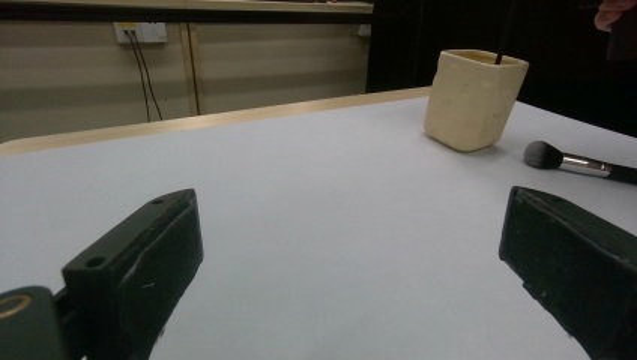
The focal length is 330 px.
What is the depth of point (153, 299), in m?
0.068
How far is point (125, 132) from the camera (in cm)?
43.9
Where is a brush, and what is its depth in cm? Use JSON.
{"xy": [543, 156], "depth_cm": 37.5}
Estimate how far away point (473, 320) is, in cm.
20.1
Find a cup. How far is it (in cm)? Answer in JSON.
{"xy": [476, 86], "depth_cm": 36.0}
